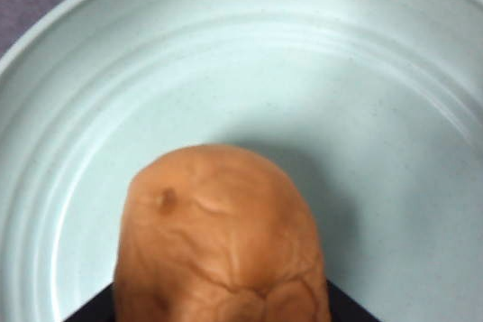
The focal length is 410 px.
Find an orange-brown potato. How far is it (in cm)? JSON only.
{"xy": [222, 306], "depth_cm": 7.6}
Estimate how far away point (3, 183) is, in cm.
12.8
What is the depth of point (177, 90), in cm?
13.0
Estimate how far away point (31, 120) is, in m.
0.126
